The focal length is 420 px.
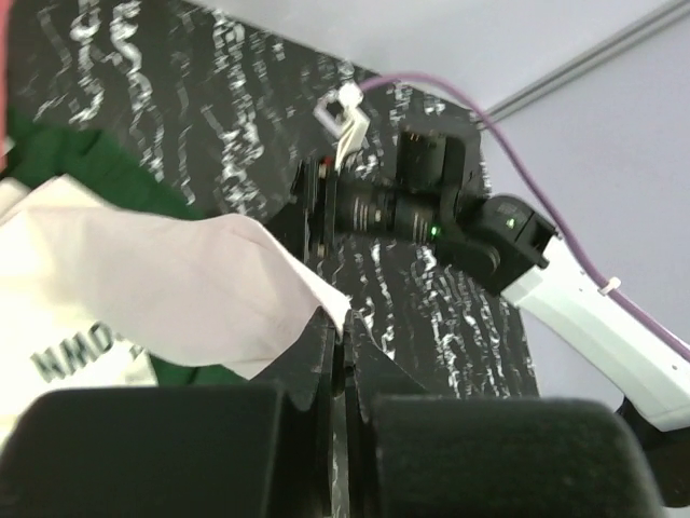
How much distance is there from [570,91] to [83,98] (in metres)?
0.861

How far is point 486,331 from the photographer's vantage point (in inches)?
30.79

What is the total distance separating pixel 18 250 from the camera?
12.92 inches

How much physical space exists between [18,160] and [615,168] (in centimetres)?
91.9

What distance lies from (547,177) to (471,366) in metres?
0.449

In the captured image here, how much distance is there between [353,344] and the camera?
0.344 feet

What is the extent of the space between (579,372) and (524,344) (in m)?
0.117

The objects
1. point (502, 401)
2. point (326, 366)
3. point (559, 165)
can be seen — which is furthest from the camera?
point (559, 165)

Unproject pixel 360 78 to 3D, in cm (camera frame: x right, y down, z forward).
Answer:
(2.5, -32.6, 73.9)

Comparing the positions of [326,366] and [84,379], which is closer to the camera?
[326,366]

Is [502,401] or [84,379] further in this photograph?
[84,379]

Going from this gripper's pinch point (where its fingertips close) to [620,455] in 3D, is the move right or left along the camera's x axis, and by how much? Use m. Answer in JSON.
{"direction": "right", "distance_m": 0.022}

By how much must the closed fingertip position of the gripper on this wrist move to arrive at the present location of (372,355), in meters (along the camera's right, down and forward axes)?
(0.008, 0.002, -0.052)

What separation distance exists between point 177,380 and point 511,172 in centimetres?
83.6

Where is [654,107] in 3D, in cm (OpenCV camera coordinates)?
(55.3, -27.9, 74.6)

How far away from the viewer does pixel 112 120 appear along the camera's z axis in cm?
45.2

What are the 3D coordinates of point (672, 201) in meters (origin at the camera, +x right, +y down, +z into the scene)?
(0.572, -0.108, 0.730)

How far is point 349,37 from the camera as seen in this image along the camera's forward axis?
672 mm

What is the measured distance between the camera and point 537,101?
2.965 ft

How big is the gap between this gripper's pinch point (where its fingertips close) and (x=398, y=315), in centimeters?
51.0

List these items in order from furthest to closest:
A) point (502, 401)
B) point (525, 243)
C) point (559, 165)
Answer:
point (559, 165), point (525, 243), point (502, 401)

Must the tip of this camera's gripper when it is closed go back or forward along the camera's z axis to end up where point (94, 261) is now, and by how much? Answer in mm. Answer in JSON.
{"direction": "forward", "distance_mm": 123}

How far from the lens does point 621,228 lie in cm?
78.8

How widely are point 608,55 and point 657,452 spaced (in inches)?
29.36

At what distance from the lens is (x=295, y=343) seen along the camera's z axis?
0.345 feet

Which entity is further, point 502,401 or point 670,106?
point 670,106

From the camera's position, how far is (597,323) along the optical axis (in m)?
0.341
